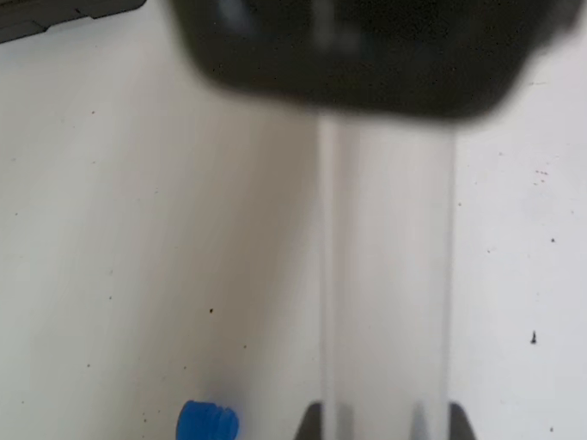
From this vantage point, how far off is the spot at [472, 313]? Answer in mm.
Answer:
225
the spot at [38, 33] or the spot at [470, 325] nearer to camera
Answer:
spot at [470, 325]
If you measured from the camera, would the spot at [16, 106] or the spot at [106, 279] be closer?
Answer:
spot at [106, 279]
